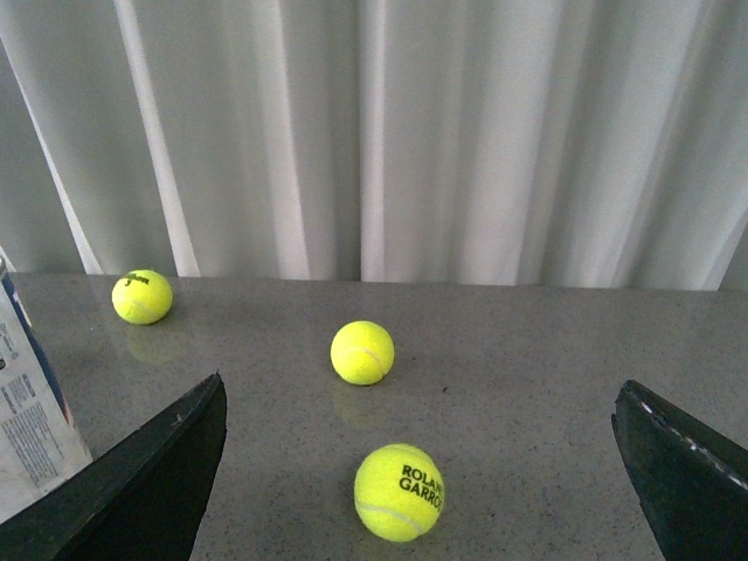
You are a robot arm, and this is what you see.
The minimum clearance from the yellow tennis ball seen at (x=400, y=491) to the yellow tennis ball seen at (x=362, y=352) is 12.5 cm.
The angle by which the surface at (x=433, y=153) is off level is 86°.
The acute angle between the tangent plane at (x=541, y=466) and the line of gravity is 90°.
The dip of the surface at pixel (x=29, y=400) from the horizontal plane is 90°.
